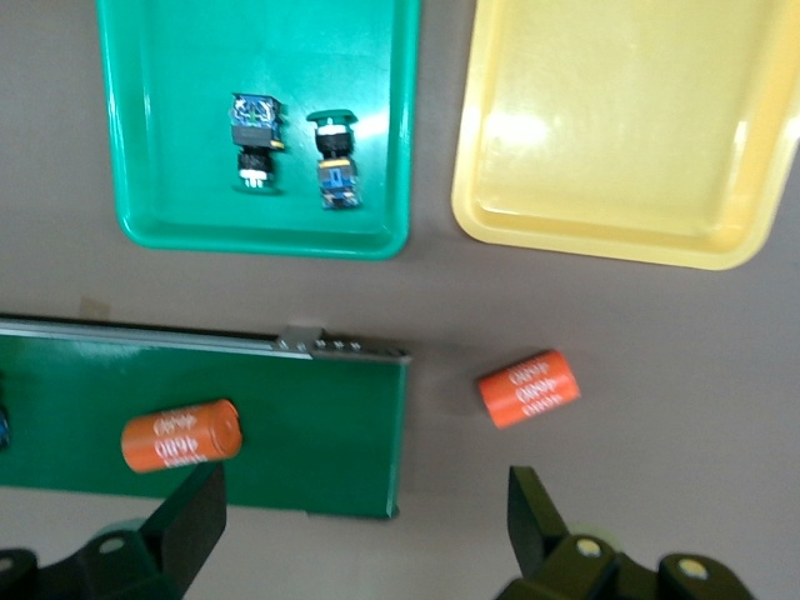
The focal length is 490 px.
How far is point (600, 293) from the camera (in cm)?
44.1
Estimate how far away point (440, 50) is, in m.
0.394
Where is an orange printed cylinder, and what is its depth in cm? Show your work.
Pixel: (529, 389)
Opposite edges: (485, 407), (571, 370)
Span in pixels = √((571 − 485)² + (407 − 370)²) = 94 px
Real span ≈ 8.4 cm
Depth = focal length × real span / span in pixels = 490 × 8.4 / 94 = 43.8 cm
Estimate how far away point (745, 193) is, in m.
0.406
